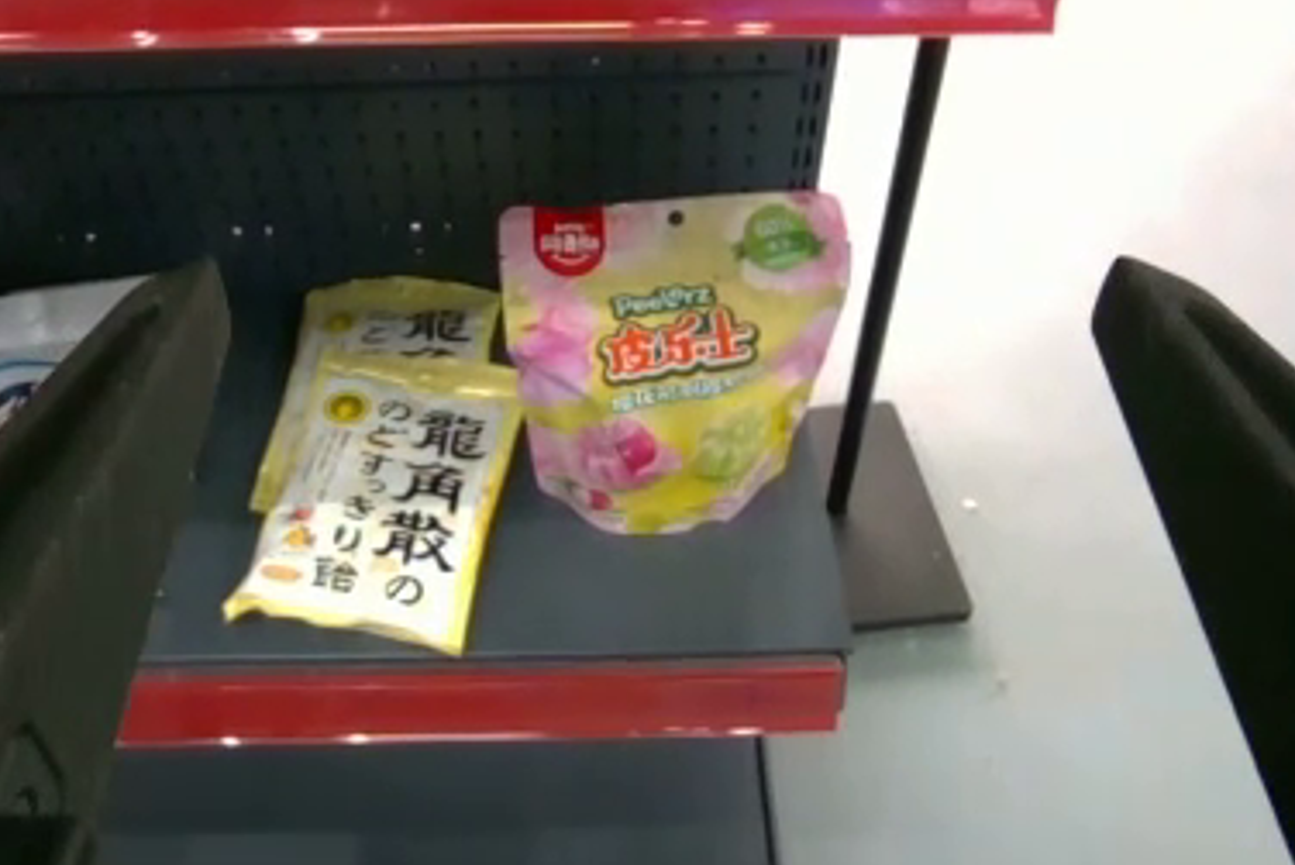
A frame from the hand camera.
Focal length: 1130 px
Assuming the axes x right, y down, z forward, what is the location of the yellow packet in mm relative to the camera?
[-106, 105, 637]
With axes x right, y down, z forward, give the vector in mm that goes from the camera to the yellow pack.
[56, -21, 566]
